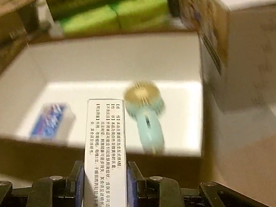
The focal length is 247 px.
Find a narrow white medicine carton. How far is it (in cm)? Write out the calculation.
Location: (104, 144)
Endpoints: (84, 167), (126, 167)
Size in the image = 126 - 84 = 42 px
Real size ~ 2.2 cm
Depth = focal length * real size / size in the image = 247 * 2.2 / 42 = 12.9 cm
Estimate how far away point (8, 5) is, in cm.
59.4
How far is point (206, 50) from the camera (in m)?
0.40
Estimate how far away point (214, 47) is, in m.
0.35
